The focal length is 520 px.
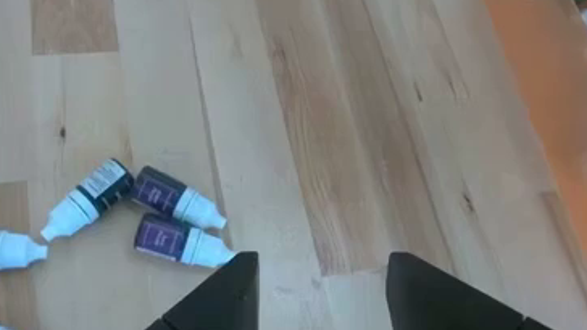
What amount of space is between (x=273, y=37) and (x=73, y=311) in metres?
0.196

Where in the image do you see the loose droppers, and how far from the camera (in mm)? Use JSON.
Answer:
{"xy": [5, 251], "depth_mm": 224}

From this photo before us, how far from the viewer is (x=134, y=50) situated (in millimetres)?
301

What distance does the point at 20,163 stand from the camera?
25.7 centimetres

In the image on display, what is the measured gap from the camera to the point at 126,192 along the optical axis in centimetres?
25.3

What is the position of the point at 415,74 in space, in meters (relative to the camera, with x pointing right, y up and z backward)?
(0.079, 0.059, -0.348)

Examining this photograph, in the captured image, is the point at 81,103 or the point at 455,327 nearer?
the point at 455,327

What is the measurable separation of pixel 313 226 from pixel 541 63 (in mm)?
187

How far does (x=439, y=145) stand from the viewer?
1.079 feet

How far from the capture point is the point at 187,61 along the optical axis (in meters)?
0.307

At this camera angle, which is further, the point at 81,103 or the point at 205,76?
the point at 205,76

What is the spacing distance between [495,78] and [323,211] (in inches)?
6.56

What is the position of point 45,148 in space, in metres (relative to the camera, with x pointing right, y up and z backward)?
(-0.126, 0.008, -0.263)

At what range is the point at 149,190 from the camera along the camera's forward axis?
9.88 inches

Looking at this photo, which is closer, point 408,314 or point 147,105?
point 408,314

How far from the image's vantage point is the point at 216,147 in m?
0.289

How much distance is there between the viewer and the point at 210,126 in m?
0.293

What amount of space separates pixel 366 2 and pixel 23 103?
0.744ft
